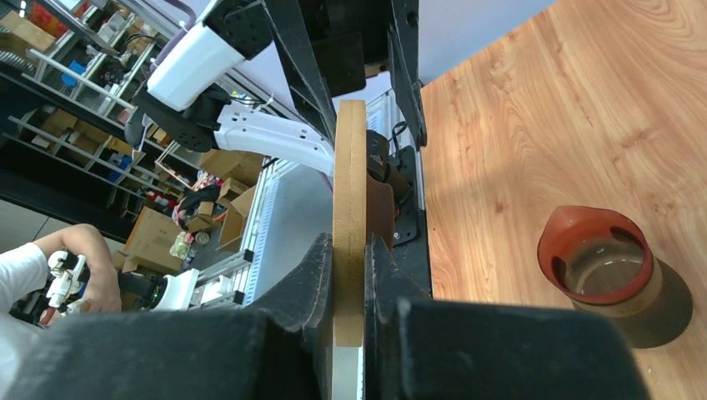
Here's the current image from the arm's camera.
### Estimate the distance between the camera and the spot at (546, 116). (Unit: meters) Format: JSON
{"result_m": 0.50}

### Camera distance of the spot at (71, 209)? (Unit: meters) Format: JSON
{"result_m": 3.83}

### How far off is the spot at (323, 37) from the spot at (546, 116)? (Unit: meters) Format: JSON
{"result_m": 0.39}

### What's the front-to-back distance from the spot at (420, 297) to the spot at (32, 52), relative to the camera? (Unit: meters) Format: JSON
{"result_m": 3.16}

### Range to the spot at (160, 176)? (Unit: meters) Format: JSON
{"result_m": 4.45}

